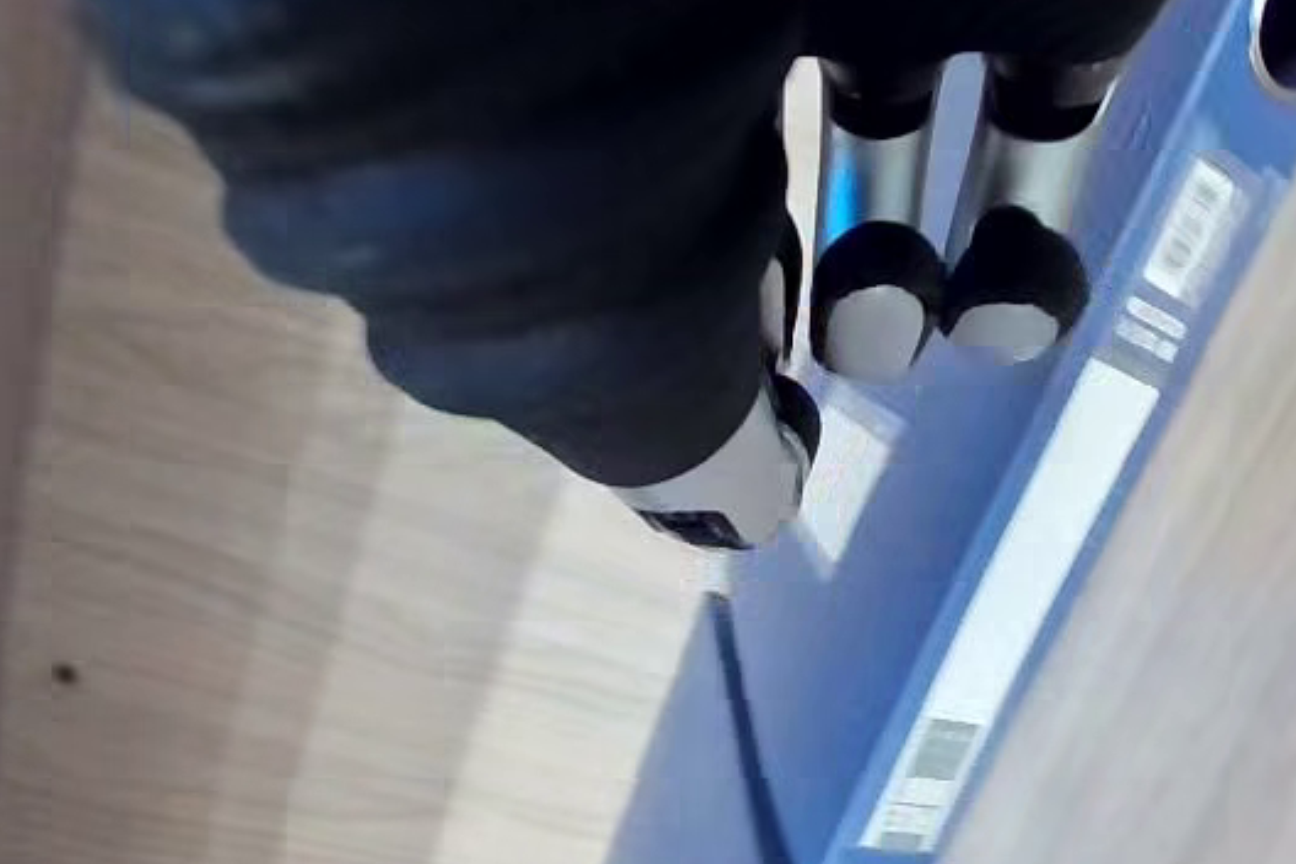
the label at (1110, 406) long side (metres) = 0.149
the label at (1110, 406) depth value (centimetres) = 17.9
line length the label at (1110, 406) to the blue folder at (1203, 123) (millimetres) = 64
